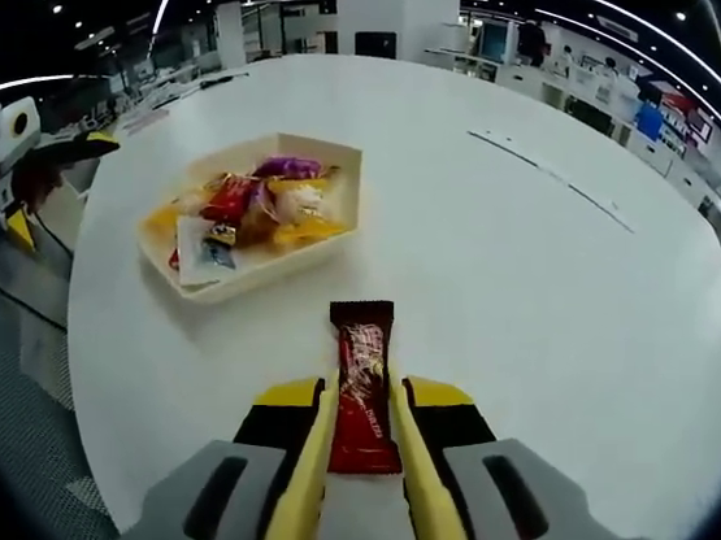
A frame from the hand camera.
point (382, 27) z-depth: 201.1 cm
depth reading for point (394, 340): 15.9 cm
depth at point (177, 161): 33.4 cm
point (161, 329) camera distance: 16.0 cm
